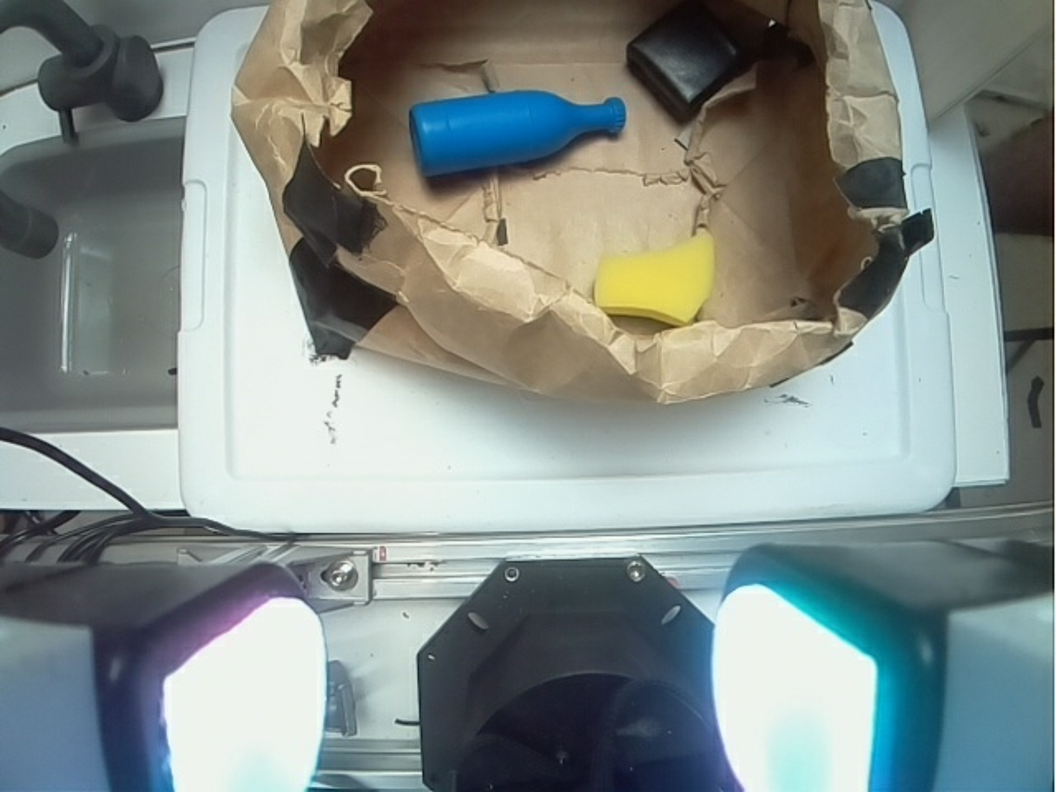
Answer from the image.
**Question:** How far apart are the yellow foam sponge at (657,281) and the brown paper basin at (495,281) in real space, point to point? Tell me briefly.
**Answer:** Straight line: 116 millimeters.

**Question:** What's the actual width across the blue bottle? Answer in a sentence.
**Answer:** I'd put it at 35 millimeters.

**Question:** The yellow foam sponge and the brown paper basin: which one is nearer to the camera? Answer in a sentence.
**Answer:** The brown paper basin sits closer.

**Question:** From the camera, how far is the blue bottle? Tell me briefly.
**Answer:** Approximately 259 millimeters.

